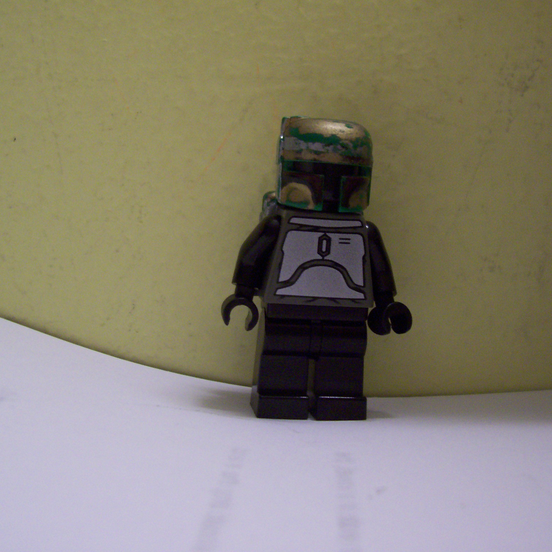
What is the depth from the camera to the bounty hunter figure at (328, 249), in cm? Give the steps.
Edges: (284, 117), (354, 420)
Physical span across the line of sight ≈ 4.6 cm
Span in pixels = √((354 - 284)² + (420 - 117)²) = 311 px
Focal length ≈ 810 px
Depth = focal length · physical span / span in pixels = 810 · 4.6 / 311 = 12.0 cm
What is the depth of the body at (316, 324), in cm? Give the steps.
Edges: (316, 212), (316, 419)
Physical span across the line of sight ≈ 3.0 cm
Span in pixels = 419 - 212 = 207 px
Depth = focal length · physical span / span in pixels = 810 · 3.0 / 207 = 11.7 cm
